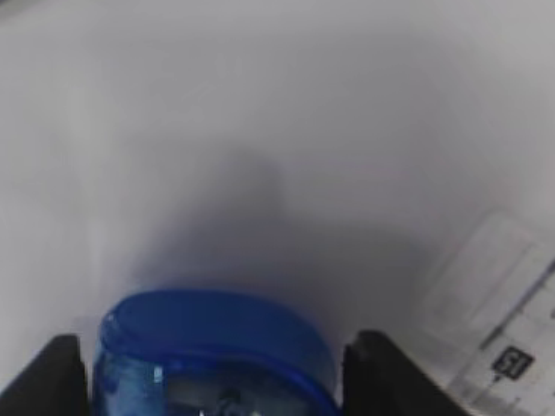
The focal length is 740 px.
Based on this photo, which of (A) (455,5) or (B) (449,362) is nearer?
(A) (455,5)

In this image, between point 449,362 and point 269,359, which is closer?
point 269,359

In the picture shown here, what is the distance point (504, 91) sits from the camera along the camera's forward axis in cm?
11.0

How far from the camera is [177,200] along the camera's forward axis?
0.12 metres

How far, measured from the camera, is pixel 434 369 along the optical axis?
13.1 cm

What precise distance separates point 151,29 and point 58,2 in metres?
0.01

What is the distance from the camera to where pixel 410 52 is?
10.8 cm

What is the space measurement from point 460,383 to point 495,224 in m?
0.03

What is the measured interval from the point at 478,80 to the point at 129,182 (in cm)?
5.4

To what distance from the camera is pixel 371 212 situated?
11.8cm

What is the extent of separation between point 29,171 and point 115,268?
0.02 m

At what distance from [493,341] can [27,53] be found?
0.08 metres

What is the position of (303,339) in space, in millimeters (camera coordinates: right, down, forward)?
(4, 21, 119)

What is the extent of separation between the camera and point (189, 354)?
0.11 m

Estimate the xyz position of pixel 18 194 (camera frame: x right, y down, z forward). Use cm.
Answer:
(-4.1, -0.2, 11.6)

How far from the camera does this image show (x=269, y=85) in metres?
0.11

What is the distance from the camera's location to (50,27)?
0.10 meters

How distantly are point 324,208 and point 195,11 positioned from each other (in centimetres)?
3.6

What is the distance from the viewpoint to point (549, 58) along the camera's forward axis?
0.356ft

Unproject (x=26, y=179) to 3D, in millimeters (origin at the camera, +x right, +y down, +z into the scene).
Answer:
(-40, -5, 115)
